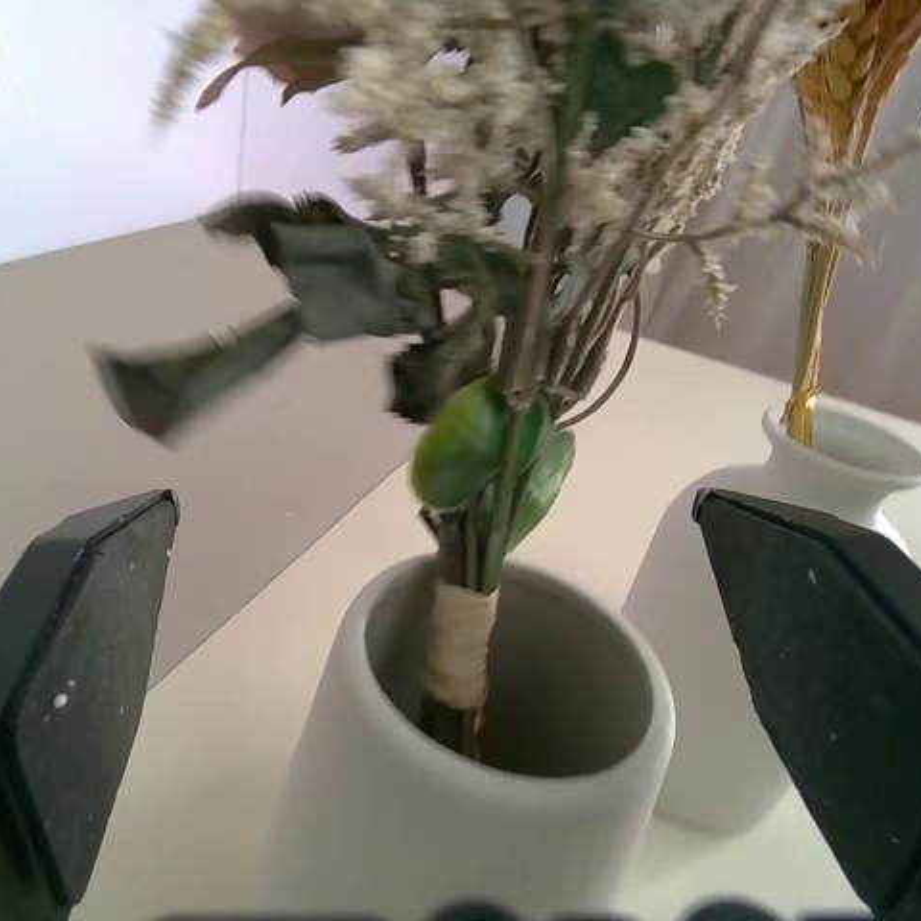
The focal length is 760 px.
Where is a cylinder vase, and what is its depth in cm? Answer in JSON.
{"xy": [467, 768], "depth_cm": 11.4}
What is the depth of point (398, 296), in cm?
13.0
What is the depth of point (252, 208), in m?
0.126
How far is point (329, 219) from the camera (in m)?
0.126
